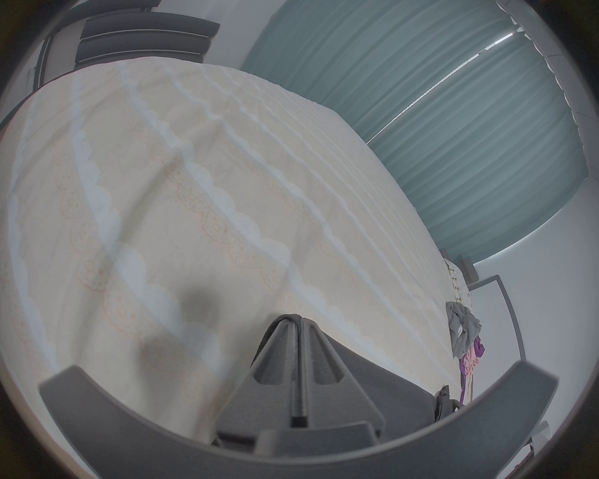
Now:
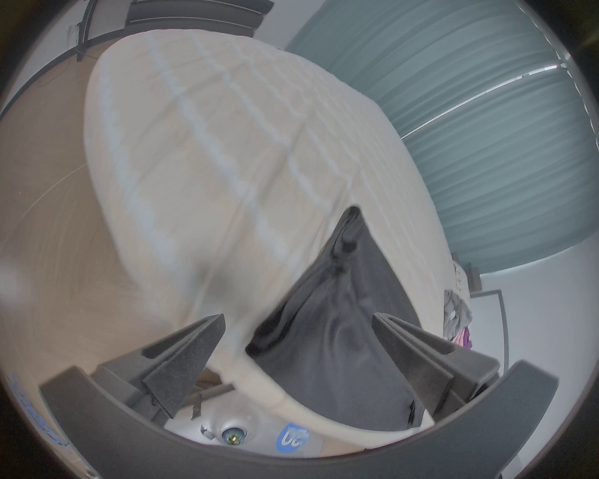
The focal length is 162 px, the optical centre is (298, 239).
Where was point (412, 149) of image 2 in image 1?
[383, 151]
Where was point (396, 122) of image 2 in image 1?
[359, 126]
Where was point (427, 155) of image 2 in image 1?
[398, 154]
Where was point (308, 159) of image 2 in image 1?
[176, 239]
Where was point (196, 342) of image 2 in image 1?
on the gripper
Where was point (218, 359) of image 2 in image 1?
out of view
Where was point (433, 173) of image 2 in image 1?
[408, 172]
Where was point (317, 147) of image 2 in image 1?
[206, 200]
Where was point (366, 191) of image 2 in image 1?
[325, 245]
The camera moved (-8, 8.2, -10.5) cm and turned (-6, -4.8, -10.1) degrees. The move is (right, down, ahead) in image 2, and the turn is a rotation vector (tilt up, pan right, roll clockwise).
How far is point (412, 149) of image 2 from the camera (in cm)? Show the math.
Same point in image 1: (383, 151)
Lens distortion: too large to triangulate
Depth by eye ≈ 113.0 cm
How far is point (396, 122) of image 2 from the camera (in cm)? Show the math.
Same point in image 1: (359, 126)
Lens distortion: too large to triangulate
Depth by eye ≈ 108.9 cm
